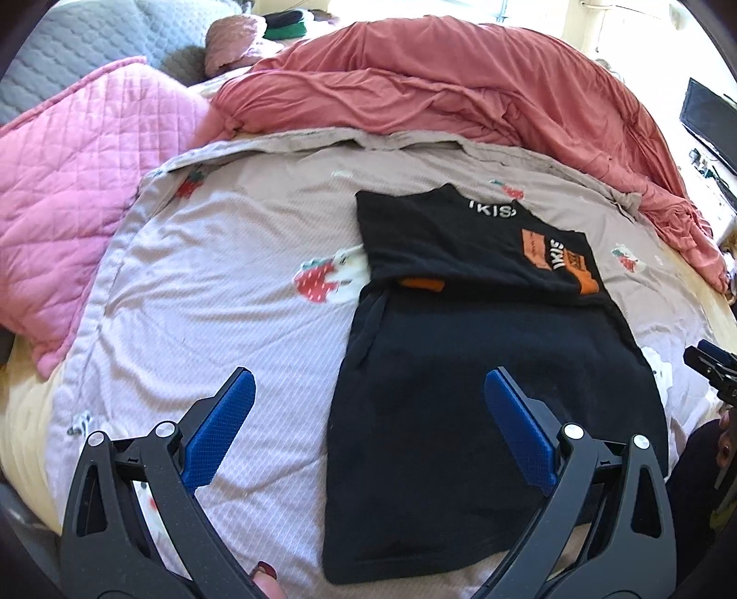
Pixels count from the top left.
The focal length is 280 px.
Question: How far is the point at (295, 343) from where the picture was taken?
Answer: Close to 24.9 centimetres.

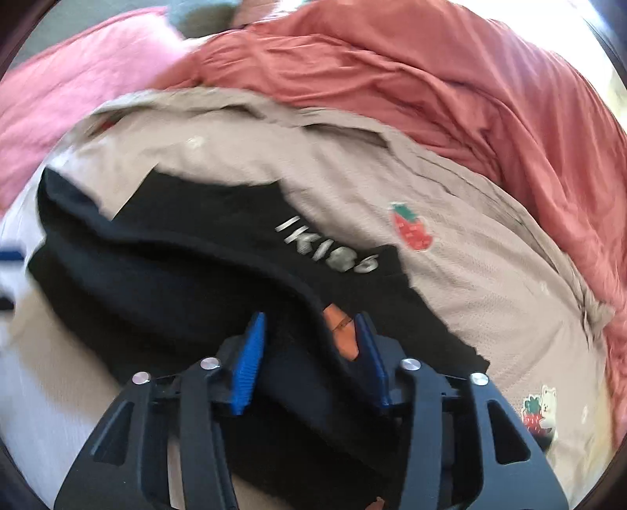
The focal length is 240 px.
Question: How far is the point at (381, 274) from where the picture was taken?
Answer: Close to 20.6 centimetres.

